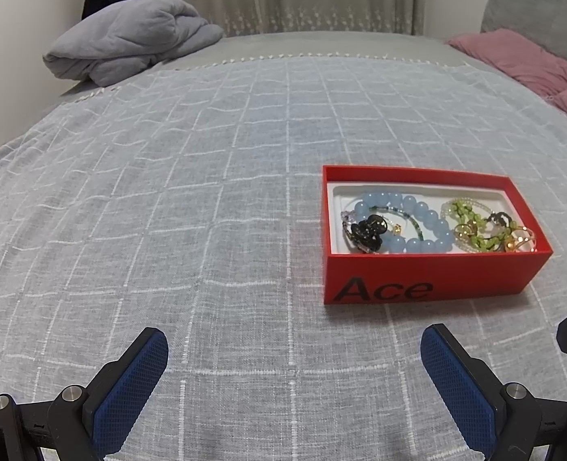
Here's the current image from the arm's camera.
| range to pixel (x=264, y=268) | 23.6 cm. |
| red box pixel | (x=429, y=276) |
| pixel of the folded grey blanket | (x=129, y=44) |
| measured distance pixel (x=326, y=452) to pixel (x=354, y=307) | 10.0 cm. |
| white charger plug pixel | No white charger plug visible. |
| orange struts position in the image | Not in this picture. |
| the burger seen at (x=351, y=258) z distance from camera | Can't see any burger. |
